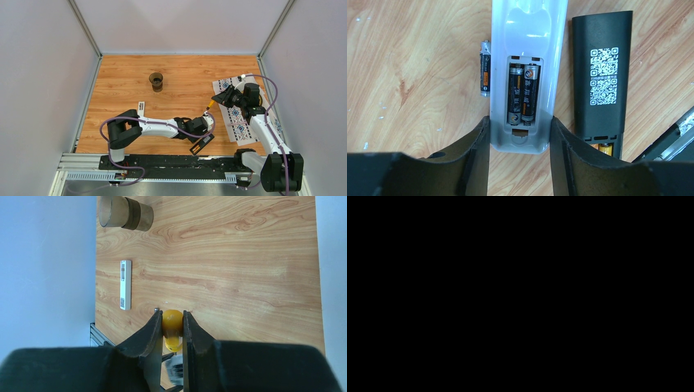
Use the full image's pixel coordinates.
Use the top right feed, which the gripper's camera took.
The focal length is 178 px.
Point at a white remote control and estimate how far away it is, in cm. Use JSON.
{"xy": [527, 33], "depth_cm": 11.3}
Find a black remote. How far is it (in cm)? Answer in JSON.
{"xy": [602, 69], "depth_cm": 12.3}
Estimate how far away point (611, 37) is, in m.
0.12
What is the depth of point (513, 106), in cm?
12.8
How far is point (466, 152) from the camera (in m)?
0.08
